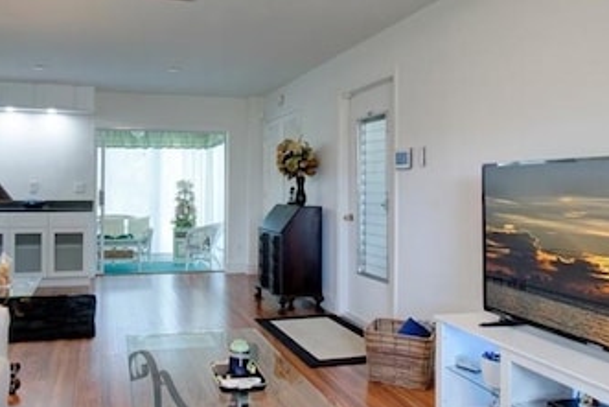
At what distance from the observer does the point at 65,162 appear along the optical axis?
616 cm

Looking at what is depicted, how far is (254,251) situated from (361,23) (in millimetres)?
4130

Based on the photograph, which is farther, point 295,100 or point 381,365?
point 295,100

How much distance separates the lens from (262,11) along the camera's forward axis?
11.8ft

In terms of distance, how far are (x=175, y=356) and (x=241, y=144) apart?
5013mm

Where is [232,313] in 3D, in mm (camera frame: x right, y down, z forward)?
(-707, 1038, 4928)

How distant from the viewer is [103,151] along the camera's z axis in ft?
21.8

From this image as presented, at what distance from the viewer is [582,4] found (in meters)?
2.51

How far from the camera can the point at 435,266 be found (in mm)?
3550

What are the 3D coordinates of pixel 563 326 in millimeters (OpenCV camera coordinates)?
(1078, 518, 2419)

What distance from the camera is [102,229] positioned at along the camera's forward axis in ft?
22.0

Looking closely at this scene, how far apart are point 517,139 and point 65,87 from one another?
5092 millimetres

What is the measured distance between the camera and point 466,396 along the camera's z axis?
290cm

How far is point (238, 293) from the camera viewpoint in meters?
5.87

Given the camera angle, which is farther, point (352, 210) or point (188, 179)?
point (188, 179)

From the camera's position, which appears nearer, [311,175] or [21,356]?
[21,356]

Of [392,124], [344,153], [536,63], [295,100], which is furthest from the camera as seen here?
[295,100]

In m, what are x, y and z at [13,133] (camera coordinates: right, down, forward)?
(-3.56, -0.86, 5.92)

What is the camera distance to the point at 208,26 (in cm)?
387

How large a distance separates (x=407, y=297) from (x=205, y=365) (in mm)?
1884

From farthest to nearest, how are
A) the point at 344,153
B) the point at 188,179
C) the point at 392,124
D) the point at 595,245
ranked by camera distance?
the point at 188,179 → the point at 344,153 → the point at 392,124 → the point at 595,245

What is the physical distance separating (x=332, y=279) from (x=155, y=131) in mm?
3355

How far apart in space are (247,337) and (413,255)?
1496 mm
